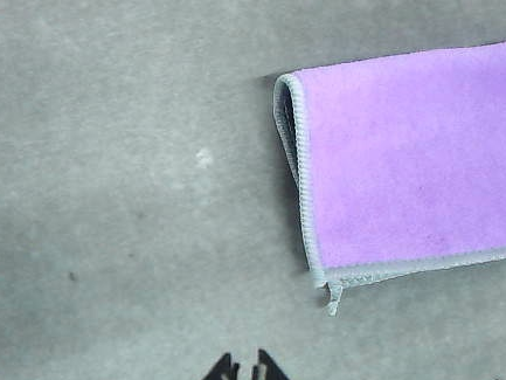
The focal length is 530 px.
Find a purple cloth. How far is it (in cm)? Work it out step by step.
Location: (448, 152)
Endpoints: (435, 50), (468, 262)
Span in the image = sqrt((468 - 435)**2 + (262 - 50)**2) = 215 px
Physical span ~ 11.5 cm
Distance = focal length * physical span / span in the image = 530 * 11.5 / 215 = 28.3 cm
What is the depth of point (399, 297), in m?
0.275
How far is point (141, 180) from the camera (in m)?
0.262
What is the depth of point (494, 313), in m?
0.284
